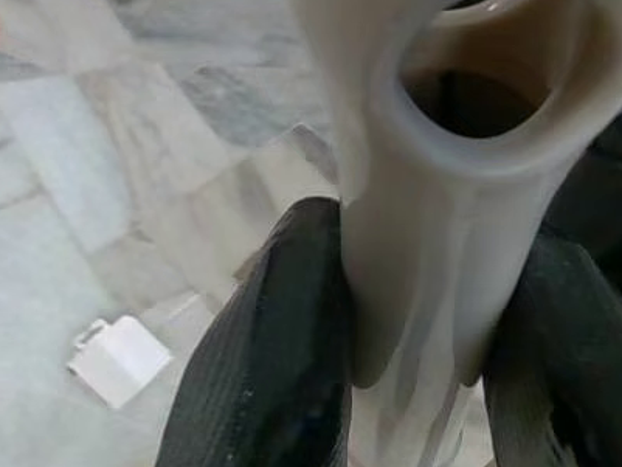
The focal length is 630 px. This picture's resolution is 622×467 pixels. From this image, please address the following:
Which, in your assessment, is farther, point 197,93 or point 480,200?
point 197,93

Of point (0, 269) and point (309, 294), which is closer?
point (309, 294)

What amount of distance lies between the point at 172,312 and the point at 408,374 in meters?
0.903

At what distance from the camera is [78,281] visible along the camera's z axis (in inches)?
37.01

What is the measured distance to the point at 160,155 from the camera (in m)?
1.125

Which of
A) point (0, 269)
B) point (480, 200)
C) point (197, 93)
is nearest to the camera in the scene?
point (480, 200)

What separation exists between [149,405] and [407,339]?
848mm

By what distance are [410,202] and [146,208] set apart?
40.32 inches

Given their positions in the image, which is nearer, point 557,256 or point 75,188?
point 557,256

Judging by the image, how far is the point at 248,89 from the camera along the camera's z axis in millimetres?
1306

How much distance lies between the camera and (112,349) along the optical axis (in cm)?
89.5

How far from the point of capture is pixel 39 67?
1.159 meters

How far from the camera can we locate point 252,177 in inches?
45.77

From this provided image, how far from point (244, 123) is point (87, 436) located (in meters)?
0.641

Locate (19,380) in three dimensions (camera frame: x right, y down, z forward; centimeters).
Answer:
(-36.4, 18.3, 84.2)

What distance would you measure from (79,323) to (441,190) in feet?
3.007

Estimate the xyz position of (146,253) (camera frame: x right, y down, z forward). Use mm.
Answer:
(-250, 29, 998)

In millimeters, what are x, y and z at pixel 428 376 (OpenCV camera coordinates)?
(16, 19, 83)

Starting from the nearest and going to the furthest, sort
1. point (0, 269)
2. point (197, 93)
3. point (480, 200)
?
1. point (480, 200)
2. point (0, 269)
3. point (197, 93)

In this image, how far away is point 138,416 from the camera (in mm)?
856

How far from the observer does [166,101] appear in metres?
1.208

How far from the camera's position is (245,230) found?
42.67 inches

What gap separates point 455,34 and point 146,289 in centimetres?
94.3
